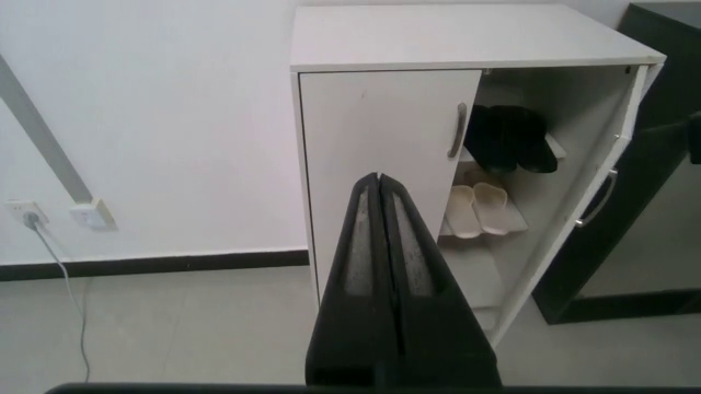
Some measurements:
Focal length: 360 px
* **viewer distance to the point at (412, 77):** 43.8 cm
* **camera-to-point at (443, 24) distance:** 53.1 cm
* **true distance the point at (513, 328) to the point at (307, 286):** 58.4 cm
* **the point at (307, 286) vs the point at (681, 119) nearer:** the point at (681, 119)
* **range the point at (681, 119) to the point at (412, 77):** 48.5 cm
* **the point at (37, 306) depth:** 98.6 cm
